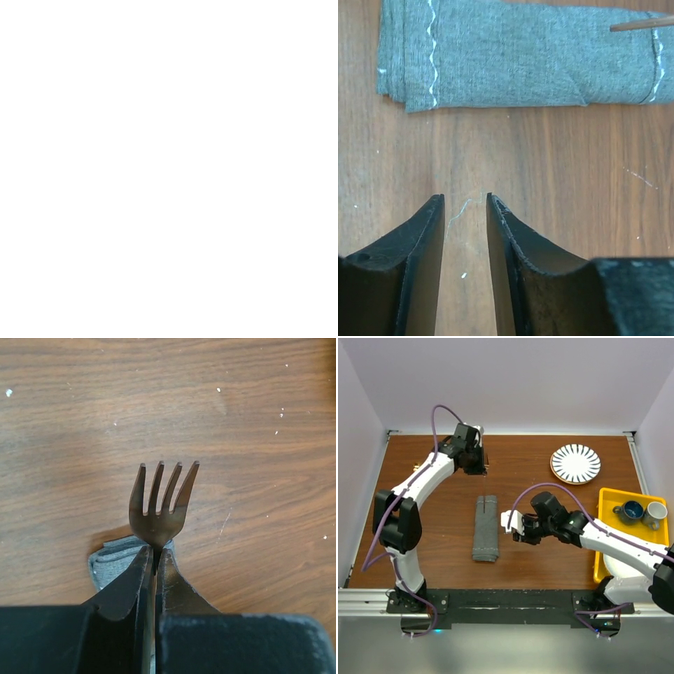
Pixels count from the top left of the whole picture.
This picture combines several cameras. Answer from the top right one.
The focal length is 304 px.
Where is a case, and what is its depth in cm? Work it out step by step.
Location: (530, 56)
Edges: (531, 4), (531, 106)
Apparent size = 106 - 4 = 102 px
Physical size ~ 8.2 cm
Distance = focal length * physical size / apparent size = 304 * 8.2 / 102 = 24.4 cm
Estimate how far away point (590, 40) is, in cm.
24.9
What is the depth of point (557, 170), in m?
0.28
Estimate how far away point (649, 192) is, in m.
0.30
